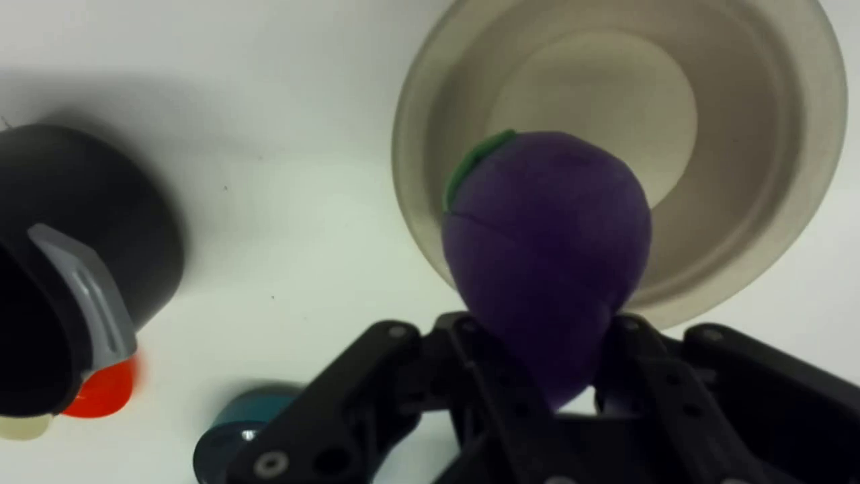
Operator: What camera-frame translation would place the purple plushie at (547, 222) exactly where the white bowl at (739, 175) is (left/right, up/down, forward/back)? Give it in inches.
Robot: Right 3.4 in, then up 0.8 in, then forward 2.4 in
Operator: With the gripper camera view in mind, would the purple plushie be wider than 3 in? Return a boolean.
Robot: False
